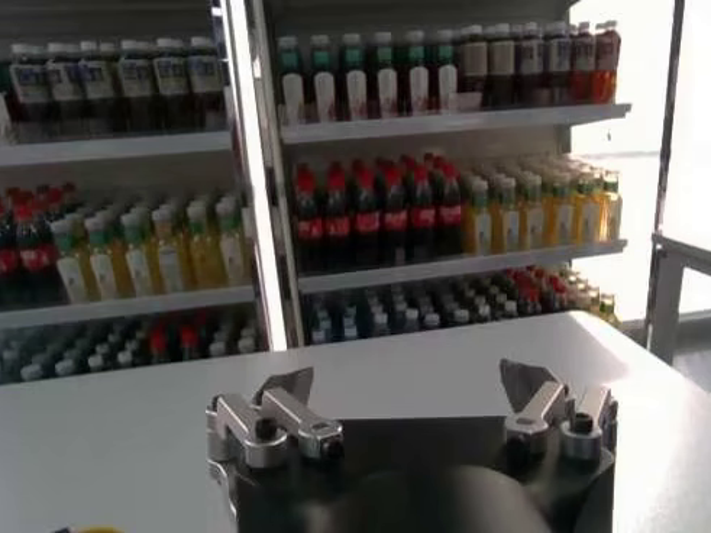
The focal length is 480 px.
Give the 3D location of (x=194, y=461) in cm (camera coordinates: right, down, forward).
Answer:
(-15.0, 18.4, 45.9)

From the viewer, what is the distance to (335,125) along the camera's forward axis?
110.2 centimetres

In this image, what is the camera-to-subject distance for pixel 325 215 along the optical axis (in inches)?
46.29

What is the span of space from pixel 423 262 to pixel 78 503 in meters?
0.897

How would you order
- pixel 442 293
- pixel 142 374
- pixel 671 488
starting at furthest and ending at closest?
pixel 442 293 > pixel 142 374 > pixel 671 488

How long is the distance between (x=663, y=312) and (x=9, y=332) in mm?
1719

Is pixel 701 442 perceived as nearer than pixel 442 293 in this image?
Yes

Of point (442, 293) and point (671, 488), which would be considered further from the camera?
point (442, 293)

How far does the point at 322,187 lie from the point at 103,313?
1.924 feet

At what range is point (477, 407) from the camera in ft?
1.623

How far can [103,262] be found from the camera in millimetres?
1142

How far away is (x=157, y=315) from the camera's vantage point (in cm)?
136.2

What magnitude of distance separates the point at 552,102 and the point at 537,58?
0.115 m

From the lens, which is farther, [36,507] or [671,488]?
[36,507]

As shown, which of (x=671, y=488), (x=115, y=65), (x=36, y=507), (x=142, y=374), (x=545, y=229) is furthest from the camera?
(x=545, y=229)

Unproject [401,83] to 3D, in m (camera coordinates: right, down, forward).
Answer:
(0.115, -0.443, 1.143)

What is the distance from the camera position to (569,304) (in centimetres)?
125.5

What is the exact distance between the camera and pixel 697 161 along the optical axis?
1.924m

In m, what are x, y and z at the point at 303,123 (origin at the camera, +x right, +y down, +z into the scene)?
(-0.121, -0.338, 1.141)

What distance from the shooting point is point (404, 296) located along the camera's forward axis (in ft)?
4.556

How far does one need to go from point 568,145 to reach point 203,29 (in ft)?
3.784

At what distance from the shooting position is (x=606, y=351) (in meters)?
0.574

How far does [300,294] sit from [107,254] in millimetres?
448
